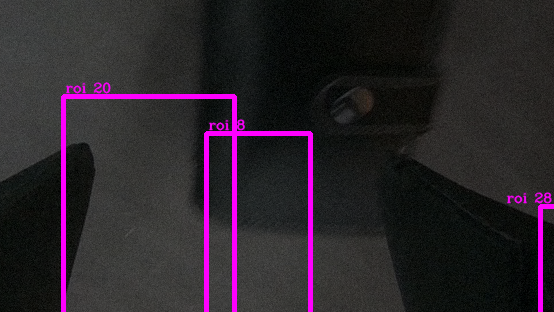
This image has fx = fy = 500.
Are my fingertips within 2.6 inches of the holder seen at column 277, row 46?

yes

